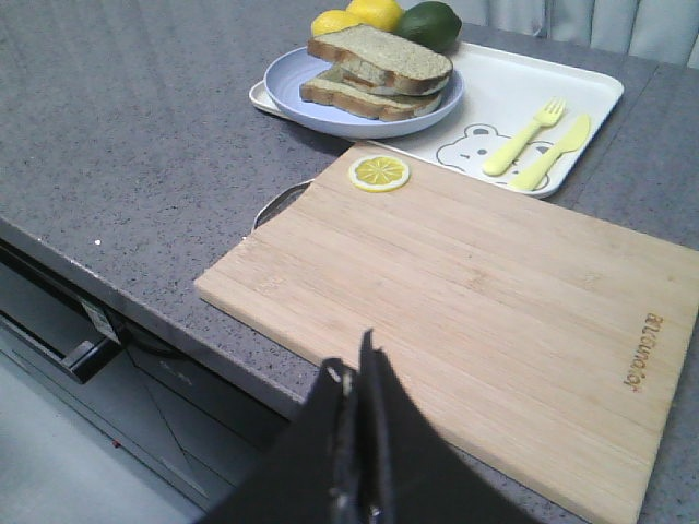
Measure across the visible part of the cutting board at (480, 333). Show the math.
True size ≈ 32.8 cm
Edges: (229, 252), (673, 396)
Size in the image = sqrt((673 - 229)^2 + (396 - 252)^2) = 467 px
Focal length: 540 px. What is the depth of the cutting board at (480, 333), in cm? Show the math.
Distance from the camera = focal length * true size / size in the image = 540 * 32.8 / 467 = 37.9 cm
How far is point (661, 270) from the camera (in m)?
0.407
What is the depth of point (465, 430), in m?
0.324
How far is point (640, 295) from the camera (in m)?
0.391
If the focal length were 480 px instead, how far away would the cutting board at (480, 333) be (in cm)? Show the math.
Distance from the camera = focal length * true size / size in the image = 480 * 32.8 / 467 = 33.7 cm
